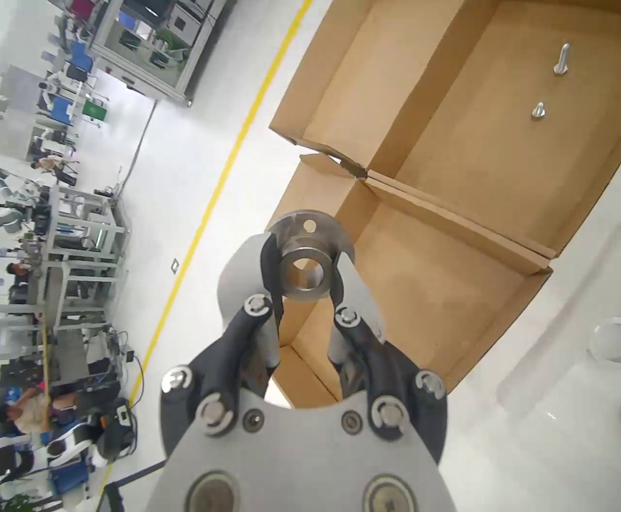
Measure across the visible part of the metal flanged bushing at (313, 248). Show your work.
Actual size ≈ 4.8 cm
Endpoints: (304, 209), (324, 296)
Size in the image = √((324 - 304)² + (296 - 209)²) = 89 px
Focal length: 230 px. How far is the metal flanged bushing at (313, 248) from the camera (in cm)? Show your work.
Depth = focal length × actual size / size in the image = 230 × 4.8 / 89 = 12.4 cm
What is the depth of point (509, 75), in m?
0.265
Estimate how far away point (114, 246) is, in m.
3.324
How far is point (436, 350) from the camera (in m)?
0.285
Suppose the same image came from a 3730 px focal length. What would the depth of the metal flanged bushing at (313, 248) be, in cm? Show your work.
Depth = focal length × actual size / size in the image = 3730 × 4.8 / 89 = 201.2 cm
